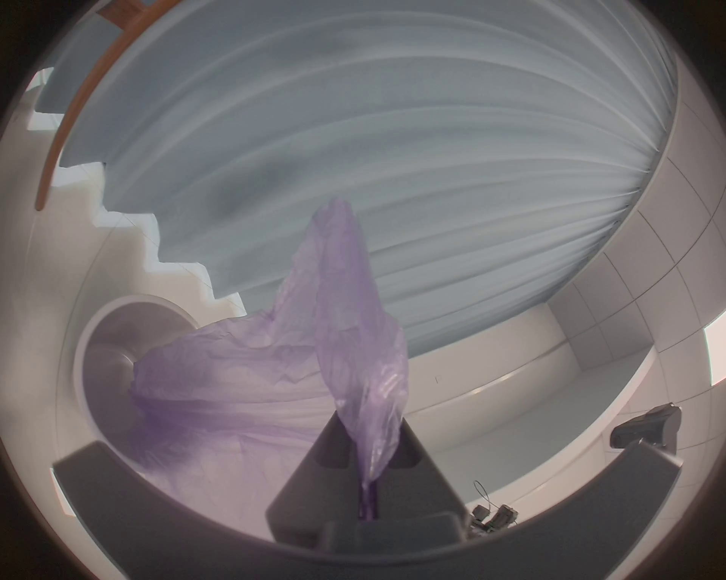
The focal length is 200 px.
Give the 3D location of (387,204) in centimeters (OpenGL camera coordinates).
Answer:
(6.8, 24.2, -51.5)

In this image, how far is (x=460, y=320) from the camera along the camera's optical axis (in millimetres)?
1420

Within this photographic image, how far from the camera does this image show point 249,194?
343mm

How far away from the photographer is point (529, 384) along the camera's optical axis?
67.52 inches

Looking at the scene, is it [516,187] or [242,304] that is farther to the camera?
[242,304]

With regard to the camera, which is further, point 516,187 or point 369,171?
point 516,187

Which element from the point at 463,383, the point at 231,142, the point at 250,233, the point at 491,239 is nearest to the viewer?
the point at 231,142

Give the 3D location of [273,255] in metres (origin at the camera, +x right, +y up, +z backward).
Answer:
(-0.255, 0.105, -0.526)

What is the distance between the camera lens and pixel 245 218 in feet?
1.143

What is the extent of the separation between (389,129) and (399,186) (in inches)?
5.67

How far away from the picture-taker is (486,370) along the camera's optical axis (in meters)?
1.900

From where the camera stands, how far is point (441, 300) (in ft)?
3.345

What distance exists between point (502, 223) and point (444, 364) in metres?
1.812

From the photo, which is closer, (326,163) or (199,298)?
(326,163)

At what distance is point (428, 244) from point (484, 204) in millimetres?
233

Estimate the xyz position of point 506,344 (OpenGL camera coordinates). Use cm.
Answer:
(170.5, -62.5, -195.4)

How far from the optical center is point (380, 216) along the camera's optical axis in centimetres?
52.3

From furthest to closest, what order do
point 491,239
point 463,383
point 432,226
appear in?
point 463,383, point 491,239, point 432,226

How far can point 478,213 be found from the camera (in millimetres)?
531

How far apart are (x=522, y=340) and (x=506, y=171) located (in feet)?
7.606

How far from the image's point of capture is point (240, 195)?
1.125 feet

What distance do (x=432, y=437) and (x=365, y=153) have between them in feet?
8.075

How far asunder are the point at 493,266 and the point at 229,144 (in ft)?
3.541
